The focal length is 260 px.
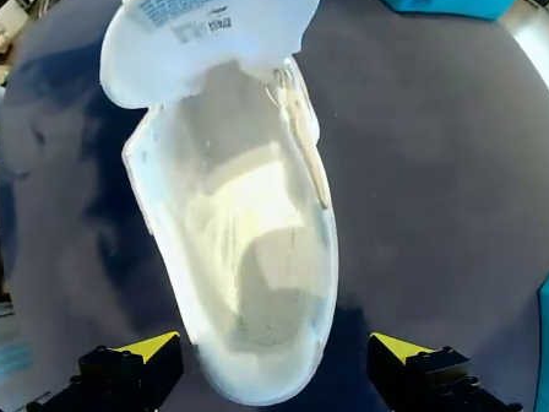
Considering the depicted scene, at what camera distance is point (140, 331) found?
0.626 feet

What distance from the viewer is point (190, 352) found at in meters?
0.188

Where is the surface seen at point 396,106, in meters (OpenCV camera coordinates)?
(0.118, -0.102, 0.221)

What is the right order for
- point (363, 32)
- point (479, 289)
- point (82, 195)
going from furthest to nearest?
point (363, 32) > point (82, 195) > point (479, 289)

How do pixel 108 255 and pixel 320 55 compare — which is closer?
pixel 108 255

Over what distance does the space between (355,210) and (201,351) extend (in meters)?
0.158

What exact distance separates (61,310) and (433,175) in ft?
1.334

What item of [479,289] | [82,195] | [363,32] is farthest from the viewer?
[363,32]

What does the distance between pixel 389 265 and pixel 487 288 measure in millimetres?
127

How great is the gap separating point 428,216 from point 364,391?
17.0 cm

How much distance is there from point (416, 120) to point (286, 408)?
0.979 feet

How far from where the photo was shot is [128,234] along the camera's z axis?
0.206 metres

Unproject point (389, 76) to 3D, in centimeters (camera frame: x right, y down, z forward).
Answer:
(11.7, -13.9, 22.7)

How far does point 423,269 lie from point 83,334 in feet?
1.117

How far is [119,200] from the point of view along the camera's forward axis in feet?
0.693

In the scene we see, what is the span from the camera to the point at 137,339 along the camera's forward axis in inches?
7.47

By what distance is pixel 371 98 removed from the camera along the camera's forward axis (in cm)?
22.2

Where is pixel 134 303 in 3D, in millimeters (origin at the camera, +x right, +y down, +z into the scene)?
(-127, 83, 195)

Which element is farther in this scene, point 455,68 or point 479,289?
point 455,68

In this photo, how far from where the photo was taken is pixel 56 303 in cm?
19.5

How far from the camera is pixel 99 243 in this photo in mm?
205

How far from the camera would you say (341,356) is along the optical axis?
185 mm

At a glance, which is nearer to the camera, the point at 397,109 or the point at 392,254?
the point at 392,254
